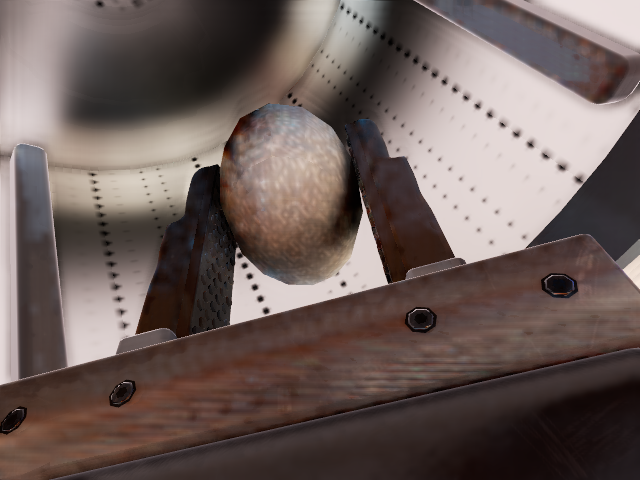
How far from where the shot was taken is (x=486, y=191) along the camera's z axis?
0.994ft

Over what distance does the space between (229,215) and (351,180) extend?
0.039m

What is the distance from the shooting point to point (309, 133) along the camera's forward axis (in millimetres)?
119

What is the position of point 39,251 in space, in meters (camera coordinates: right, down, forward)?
(-0.204, 0.008, 0.300)

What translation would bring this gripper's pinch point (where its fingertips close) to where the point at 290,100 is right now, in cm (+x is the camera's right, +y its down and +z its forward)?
(-2.3, -13.4, 32.4)

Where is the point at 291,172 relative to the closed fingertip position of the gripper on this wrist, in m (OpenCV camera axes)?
(0.004, 0.008, -0.039)

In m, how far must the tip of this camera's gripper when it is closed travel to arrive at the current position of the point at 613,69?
0.178

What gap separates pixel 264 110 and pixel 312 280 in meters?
0.055

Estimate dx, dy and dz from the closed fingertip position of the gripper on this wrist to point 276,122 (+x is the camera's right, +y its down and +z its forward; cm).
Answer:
(-0.1, -0.7, -3.4)

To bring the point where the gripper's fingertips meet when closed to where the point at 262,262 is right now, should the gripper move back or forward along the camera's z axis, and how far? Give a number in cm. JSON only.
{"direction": "back", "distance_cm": 2.6}

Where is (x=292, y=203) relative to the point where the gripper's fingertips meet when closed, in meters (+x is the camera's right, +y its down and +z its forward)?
(0.004, 0.017, -0.039)

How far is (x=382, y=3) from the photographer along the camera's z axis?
38.3cm

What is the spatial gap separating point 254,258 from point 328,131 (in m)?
0.046

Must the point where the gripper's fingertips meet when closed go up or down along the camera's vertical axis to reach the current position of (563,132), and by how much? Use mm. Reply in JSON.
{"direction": "up", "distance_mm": 41}

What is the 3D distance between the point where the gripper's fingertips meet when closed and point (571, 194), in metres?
0.200

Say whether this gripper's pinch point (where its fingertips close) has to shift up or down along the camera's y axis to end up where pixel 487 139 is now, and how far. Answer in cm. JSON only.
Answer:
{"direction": "up", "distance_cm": 4.7}

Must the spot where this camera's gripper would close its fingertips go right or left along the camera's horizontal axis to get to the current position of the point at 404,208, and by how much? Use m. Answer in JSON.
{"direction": "right", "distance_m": 0.032}

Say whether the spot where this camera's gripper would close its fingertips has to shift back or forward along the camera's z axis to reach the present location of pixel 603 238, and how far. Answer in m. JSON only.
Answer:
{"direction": "forward", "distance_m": 0.030}

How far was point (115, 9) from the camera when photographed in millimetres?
348

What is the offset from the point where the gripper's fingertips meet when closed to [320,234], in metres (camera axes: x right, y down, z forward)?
(0.012, 0.025, -0.033)
